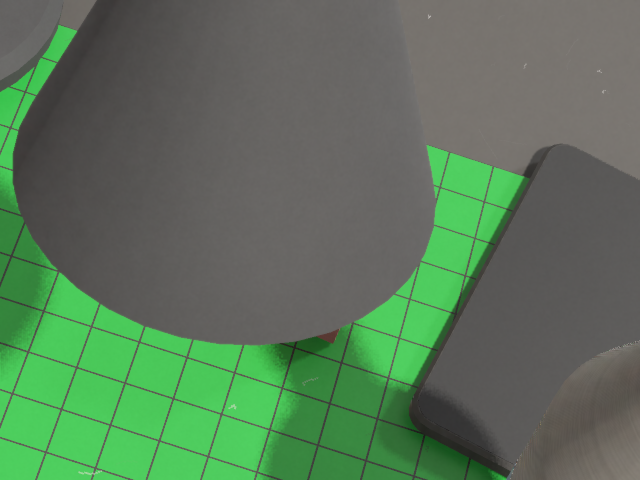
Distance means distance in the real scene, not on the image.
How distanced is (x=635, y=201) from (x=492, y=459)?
0.130 m

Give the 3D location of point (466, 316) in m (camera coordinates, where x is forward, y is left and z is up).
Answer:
(0.862, -0.053, -0.027)

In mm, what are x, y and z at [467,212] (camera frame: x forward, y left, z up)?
(897, -55, 10)

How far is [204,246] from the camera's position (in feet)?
1.690

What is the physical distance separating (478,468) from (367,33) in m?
0.362

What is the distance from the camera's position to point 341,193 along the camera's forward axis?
51.7 centimetres

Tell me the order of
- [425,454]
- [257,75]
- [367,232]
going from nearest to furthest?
[257,75] → [367,232] → [425,454]

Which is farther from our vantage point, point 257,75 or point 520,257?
point 520,257

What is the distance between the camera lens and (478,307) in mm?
865

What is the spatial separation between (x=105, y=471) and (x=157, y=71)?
0.330 metres

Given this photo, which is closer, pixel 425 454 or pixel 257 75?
pixel 257 75

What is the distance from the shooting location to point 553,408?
634 mm

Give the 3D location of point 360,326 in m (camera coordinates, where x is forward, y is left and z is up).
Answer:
(0.861, -0.014, -0.031)

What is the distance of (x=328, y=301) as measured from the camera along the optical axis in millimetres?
530

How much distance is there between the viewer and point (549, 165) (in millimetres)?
907

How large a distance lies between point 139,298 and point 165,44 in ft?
0.197

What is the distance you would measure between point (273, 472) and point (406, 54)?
1.049 ft

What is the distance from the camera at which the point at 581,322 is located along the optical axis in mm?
871

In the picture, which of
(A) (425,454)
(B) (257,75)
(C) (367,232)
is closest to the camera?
(B) (257,75)

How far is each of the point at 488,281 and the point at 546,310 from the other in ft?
0.077

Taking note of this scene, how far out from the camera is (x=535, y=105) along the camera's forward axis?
93.5cm

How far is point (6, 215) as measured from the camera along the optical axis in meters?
0.856
